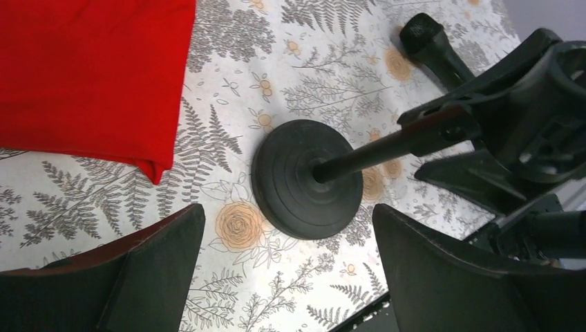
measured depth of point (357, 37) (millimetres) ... 359
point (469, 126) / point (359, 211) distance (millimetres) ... 171
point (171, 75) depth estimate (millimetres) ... 224
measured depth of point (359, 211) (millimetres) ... 301
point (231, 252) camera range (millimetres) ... 235
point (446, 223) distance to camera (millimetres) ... 356
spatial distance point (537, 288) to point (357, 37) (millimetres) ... 359
